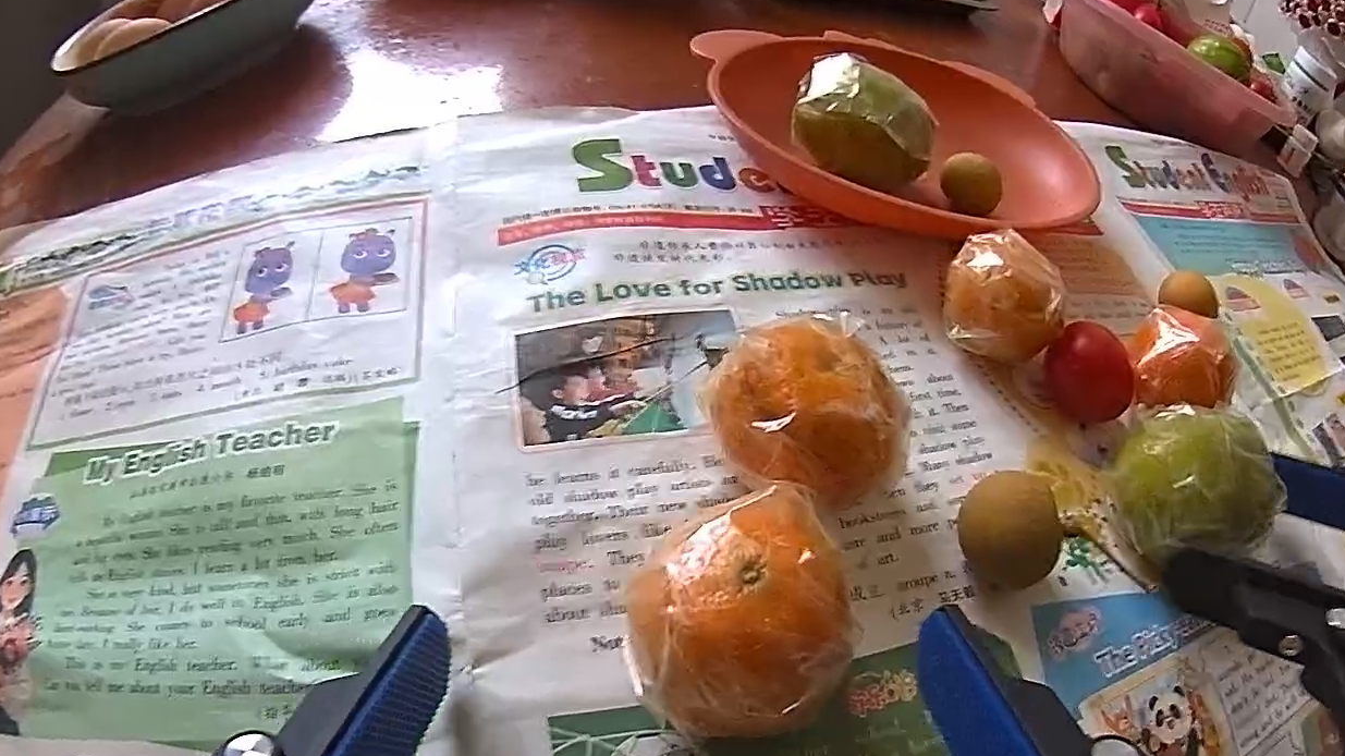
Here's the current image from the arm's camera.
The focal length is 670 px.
Query: In this photo, which way should my eyes move to go from the orange located at (743, 625) to the green fruit located at (1190, 478), left or right?
Result: right
Query: Which way should I slide the crop box to centre the green fruit located at (1190, 478), right or left?
Result: right
Query: Would the left-right distance between the orange located at (743, 625) and the red tomato located at (1088, 370) start shrinking if the orange located at (743, 625) rolled toward the left of the picture?
Result: no
Query: If a crop mistakenly cut the red tomato located at (1088, 370) out of the photo, which half was removed, left or right?
Result: right
